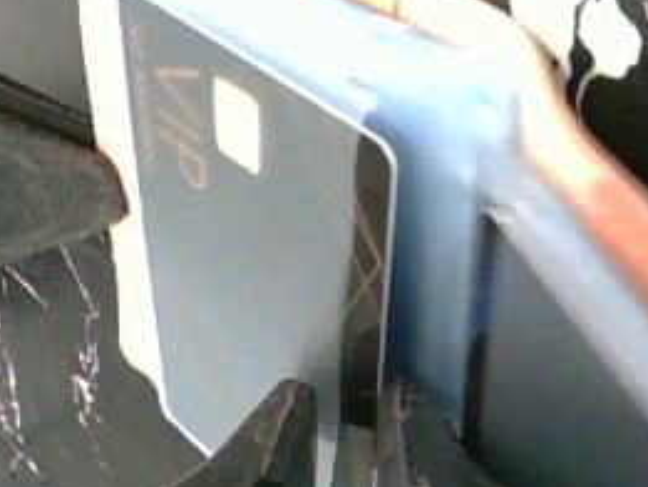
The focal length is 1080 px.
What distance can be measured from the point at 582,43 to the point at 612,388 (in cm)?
3.7

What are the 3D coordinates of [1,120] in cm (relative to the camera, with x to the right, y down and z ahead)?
(-5.0, -1.9, 17.3)

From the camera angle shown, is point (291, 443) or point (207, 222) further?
point (207, 222)

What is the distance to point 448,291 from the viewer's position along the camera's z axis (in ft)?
0.421

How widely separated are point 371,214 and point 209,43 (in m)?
0.034

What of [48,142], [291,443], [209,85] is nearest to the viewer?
[291,443]

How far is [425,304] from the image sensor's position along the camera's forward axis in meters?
0.132

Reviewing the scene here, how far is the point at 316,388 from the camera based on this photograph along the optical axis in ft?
0.511

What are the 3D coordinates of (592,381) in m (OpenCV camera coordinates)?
(0.029, 0.015, 0.115)

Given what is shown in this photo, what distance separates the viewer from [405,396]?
0.133 meters

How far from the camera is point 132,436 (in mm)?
243

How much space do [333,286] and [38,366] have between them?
146 millimetres

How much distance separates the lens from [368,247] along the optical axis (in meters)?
0.132

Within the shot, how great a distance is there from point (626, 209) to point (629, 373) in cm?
1.7

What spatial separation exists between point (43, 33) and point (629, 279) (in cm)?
12.8

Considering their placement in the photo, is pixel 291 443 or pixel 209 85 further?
pixel 209 85

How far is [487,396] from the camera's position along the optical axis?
132mm

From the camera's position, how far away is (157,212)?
17.6cm

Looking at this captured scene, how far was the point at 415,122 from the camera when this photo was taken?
0.398 feet

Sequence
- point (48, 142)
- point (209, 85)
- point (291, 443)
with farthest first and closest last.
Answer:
point (48, 142) > point (209, 85) > point (291, 443)

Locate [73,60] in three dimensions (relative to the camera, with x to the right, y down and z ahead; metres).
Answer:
(-0.043, -0.032, 0.193)
